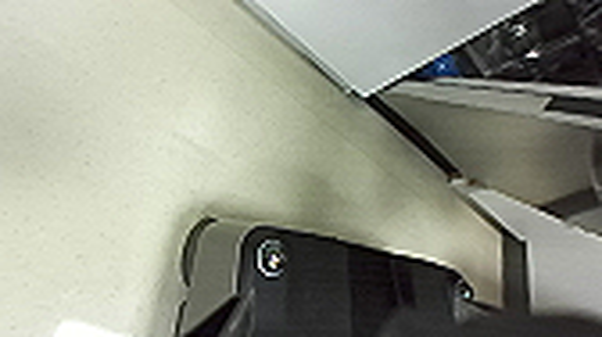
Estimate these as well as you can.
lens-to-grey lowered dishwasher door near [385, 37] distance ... 0.891 m
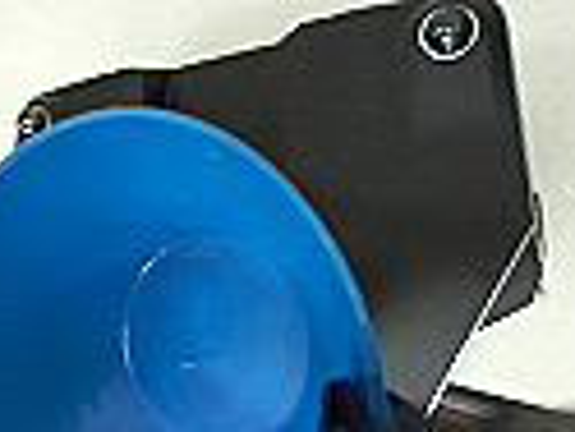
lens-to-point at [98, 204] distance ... 0.165 m
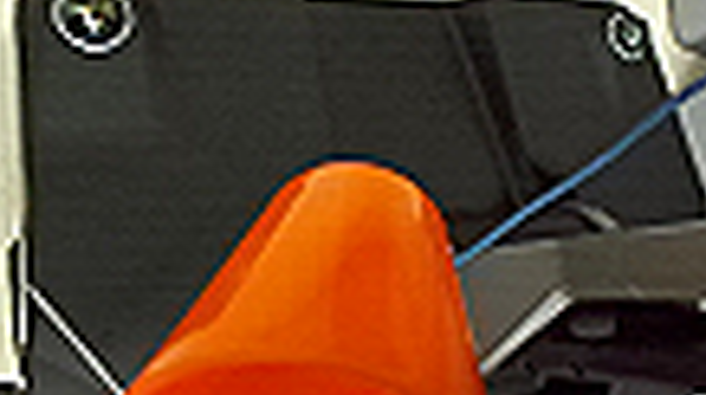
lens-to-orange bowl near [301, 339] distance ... 0.096 m
